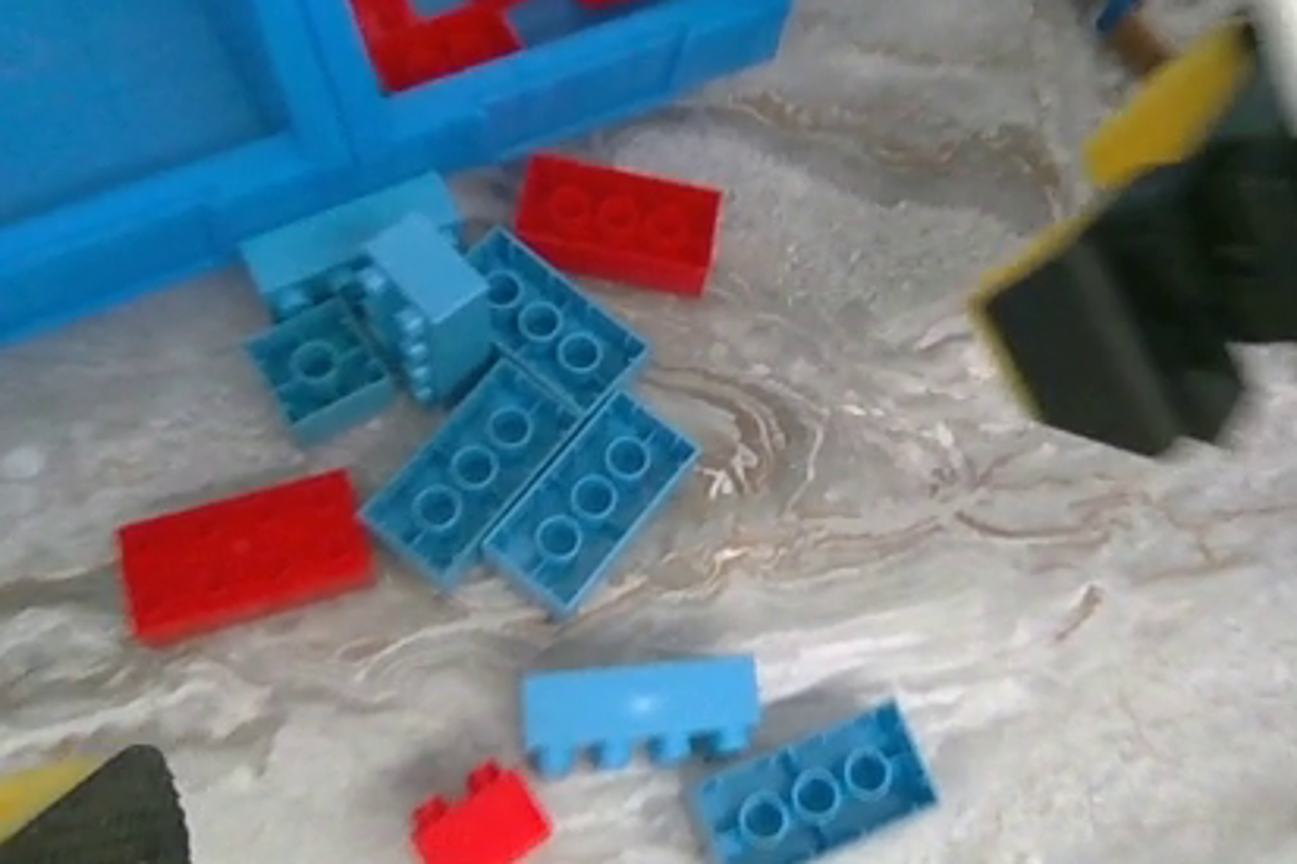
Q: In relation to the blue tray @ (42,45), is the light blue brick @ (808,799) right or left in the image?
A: Right.
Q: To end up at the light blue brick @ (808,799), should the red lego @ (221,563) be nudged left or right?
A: Right.
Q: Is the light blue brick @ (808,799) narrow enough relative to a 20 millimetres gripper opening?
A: No.
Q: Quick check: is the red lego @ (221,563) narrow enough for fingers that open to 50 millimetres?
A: Yes.
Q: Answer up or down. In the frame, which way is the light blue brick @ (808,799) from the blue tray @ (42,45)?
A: Down.
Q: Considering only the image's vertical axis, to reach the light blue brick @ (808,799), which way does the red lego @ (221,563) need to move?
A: Down.
